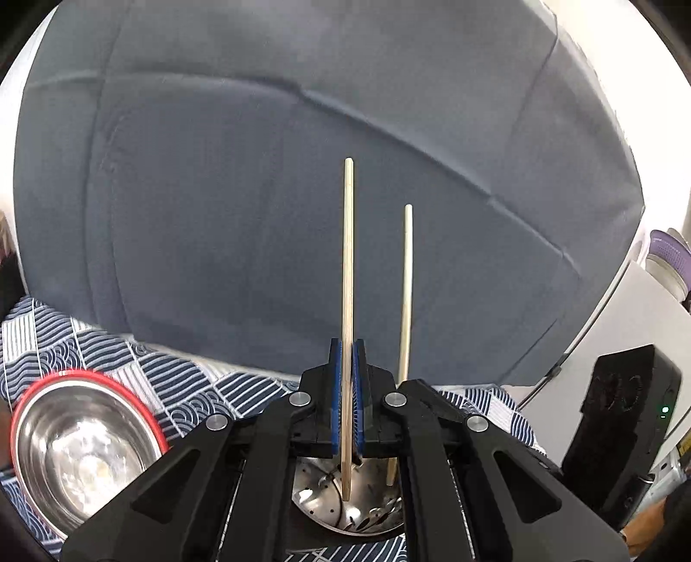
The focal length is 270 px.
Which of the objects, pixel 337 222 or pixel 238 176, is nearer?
pixel 238 176

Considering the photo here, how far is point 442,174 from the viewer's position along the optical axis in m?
0.213

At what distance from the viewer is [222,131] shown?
163mm

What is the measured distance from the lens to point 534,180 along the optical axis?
0.745ft

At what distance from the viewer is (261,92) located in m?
0.151

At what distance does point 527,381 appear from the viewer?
21.87 inches

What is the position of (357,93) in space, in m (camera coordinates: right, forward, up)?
(0.010, 0.164, 0.142)

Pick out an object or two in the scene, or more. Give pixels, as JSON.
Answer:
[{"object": "perforated steel utensil holder", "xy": [322, 497]}]

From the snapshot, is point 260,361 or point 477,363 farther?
point 477,363

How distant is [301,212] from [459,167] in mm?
148

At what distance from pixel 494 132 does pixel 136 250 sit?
1.196ft

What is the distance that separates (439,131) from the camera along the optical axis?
0.189 meters

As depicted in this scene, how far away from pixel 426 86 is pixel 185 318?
330 millimetres

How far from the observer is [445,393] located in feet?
1.409

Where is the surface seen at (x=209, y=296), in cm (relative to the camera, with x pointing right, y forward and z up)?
(-13.9, 24.8, -1.6)

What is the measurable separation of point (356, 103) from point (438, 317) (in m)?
0.262

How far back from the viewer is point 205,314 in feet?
0.857

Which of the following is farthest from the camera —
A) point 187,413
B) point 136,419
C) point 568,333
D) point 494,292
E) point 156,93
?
point 568,333
